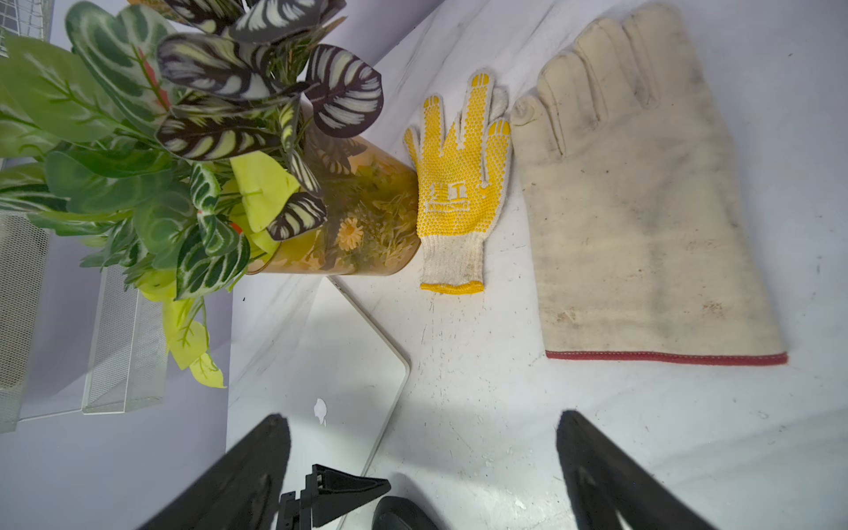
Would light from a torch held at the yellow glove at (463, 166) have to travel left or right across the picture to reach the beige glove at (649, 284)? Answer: right
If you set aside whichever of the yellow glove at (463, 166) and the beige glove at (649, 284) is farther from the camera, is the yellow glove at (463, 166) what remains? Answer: no
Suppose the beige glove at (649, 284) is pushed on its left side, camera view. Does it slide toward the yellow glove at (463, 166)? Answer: no
